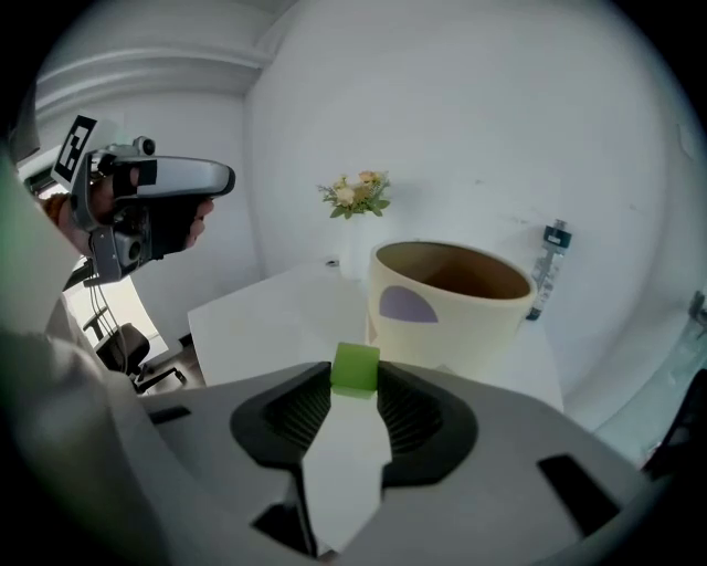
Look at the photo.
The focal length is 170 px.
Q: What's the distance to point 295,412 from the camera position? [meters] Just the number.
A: 0.063
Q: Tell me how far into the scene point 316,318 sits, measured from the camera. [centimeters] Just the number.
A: 35.7
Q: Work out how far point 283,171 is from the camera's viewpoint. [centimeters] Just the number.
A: 77.5
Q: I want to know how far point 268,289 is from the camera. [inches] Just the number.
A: 18.5
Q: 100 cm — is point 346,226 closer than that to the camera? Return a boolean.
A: True
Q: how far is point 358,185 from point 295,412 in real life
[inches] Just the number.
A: 18.0
